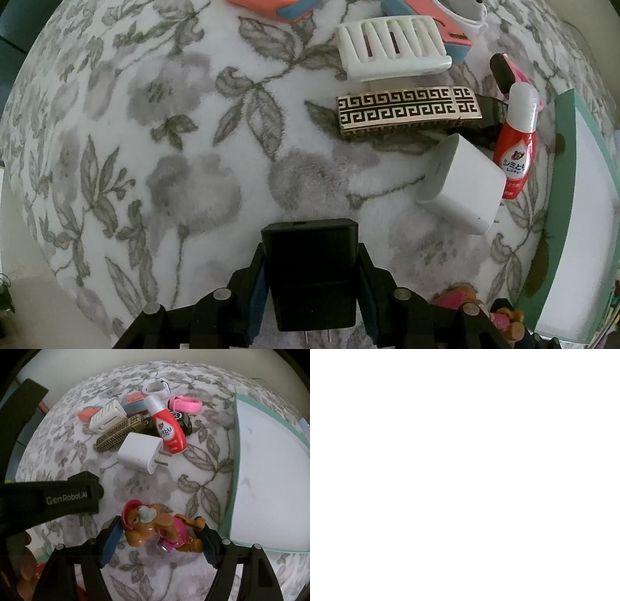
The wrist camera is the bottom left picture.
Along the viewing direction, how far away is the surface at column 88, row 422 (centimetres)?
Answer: approx. 19.9 cm
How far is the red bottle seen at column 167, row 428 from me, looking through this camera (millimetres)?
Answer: approx. 117 mm
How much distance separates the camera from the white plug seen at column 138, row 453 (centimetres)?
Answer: approx. 12.2 cm
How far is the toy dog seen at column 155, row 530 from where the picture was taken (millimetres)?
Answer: approx. 89 mm
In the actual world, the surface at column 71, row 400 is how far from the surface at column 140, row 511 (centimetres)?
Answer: approx. 54.8 cm
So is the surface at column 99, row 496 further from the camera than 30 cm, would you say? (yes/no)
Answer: no
